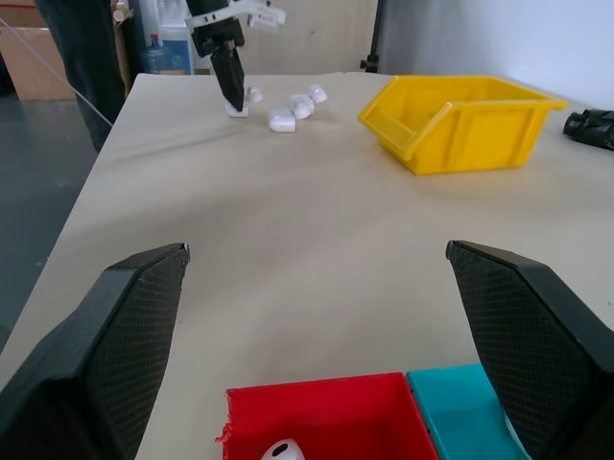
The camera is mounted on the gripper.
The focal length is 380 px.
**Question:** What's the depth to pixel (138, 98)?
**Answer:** around 57.8 centimetres

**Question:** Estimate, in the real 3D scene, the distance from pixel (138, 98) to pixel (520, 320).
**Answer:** around 62.4 centimetres

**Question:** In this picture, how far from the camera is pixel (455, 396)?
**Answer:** around 16.2 centimetres

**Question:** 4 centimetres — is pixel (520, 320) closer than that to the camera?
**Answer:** no

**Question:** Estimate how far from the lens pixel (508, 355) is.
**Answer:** around 7.4 centimetres

